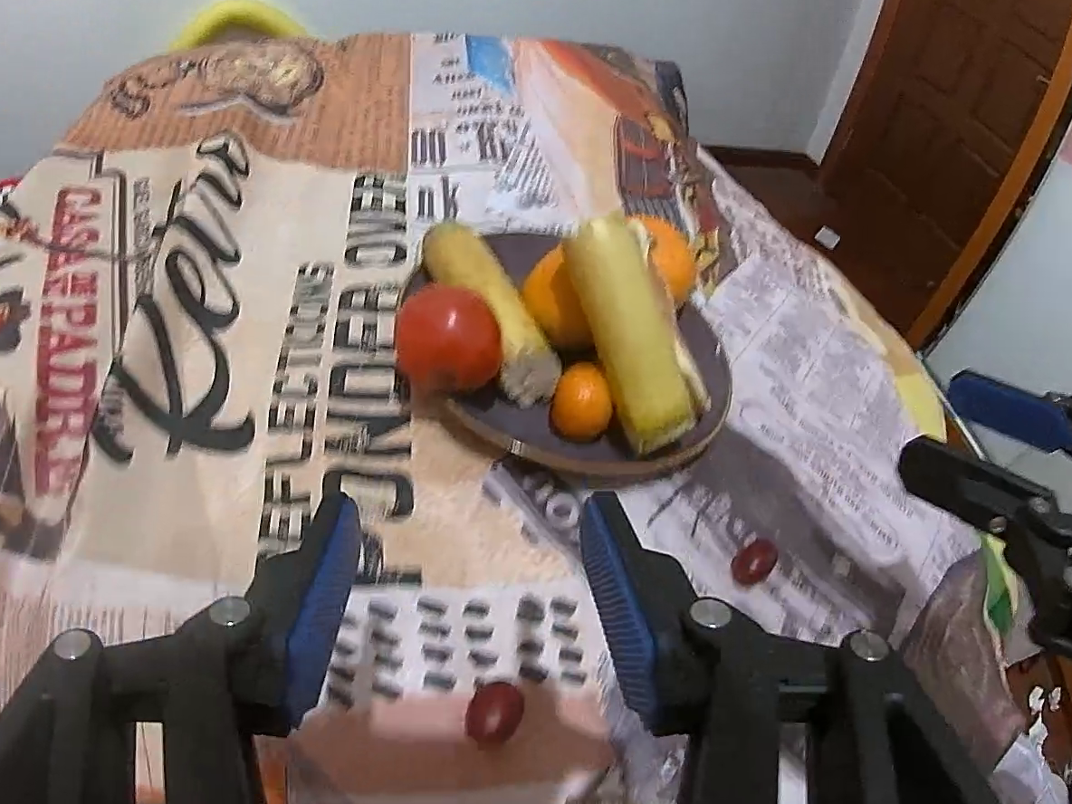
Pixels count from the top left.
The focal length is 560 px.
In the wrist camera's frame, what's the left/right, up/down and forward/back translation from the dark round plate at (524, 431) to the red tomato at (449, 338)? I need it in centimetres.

left: 3.4 centimeters, then up: 4.2 centimeters, then back: 2.6 centimeters

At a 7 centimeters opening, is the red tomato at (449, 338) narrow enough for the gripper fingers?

yep

